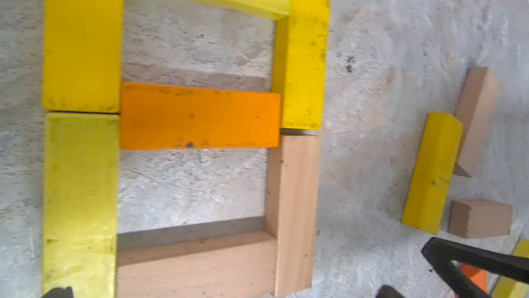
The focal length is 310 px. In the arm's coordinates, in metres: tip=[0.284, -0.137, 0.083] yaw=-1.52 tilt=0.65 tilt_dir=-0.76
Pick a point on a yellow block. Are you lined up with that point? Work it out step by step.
Yellow block: pixel (81, 135)
Spot straight below the gripper: (155, 222)
Error right in the picture ≈ -0.034 m
Error up in the picture ≈ 0.044 m
Picture right, in the arm's axes = (cos(yaw), sin(yaw)) = (cos(-1.52), sin(-1.52)) = (0.051, -0.999)
Picture up, in the arm's axes = (-sin(yaw), cos(yaw)) = (0.999, 0.051)
Move = error right · picture right + error up · picture up = -0.034 · (0.051, -0.999) + 0.044 · (0.999, 0.051) = (0.042, 0.036) m
New position = tip + move = (0.284, -0.137) + (0.042, 0.036) = (0.326, -0.101) m
Distance to move = √(0.042² + 0.036²) = 0.055 m
Lined up (within 0.02 m)? 0.055 ≥ 0.02, so no
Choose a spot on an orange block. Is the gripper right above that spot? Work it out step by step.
Orange block: pixel (168, 116)
Spot straight below the gripper: (155, 222)
Error right in the picture ≈ 0.003 m
Error up in the picture ≈ 0.050 m
Picture right, in the arm's axes = (cos(yaw), sin(yaw)) = (cos(-1.52), sin(-1.52)) = (0.051, -0.999)
Picture up, in the arm's axes = (-sin(yaw), cos(yaw)) = (0.999, 0.051)
Move = error right · picture right + error up · picture up = 0.003 · (0.051, -0.999) + 0.050 · (0.999, 0.051) = (0.050, 0.000) m
New position = tip + move = (0.284, -0.137) + (0.050, 0.000) = (0.334, -0.137) m
Distance to move = √(0.050² + 0.000²) = 0.050 m
Lined up (within 0.02 m)? 0.050 ≥ 0.02, so no
